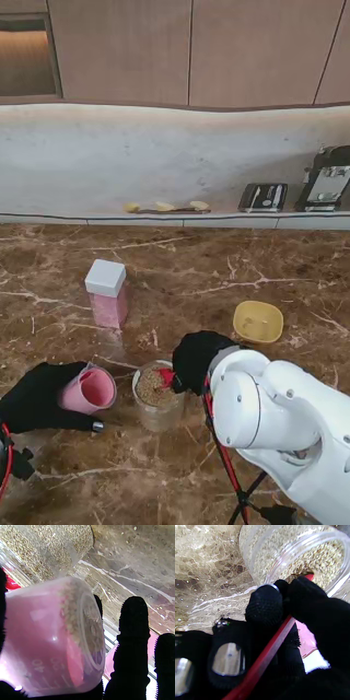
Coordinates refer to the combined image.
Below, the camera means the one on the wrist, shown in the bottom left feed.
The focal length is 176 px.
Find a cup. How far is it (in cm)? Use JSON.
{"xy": [53, 637], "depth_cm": 8.1}
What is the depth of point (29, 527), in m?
0.15
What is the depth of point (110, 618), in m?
0.41
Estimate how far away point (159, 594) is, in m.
0.18
